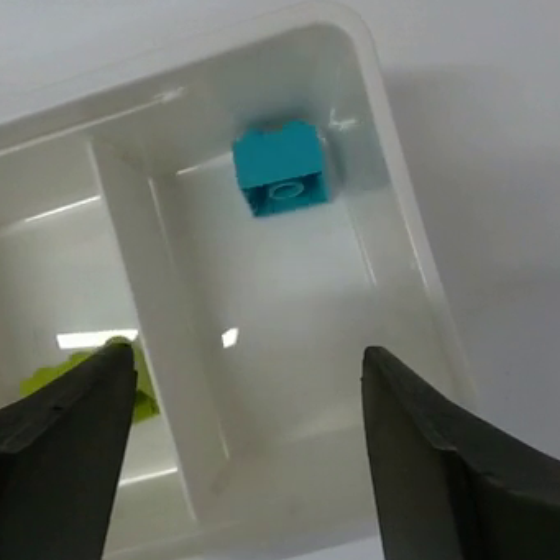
Q: Are the gripper and the cyan lego @ (x=276, y=168) aligned to within 1.3cm? Answer yes or no.
A: No
Q: Is the cyan lego @ (x=276, y=168) beyond where the jaws end up after a 20cm advance along their pointing direction? Answer yes or no.
A: No
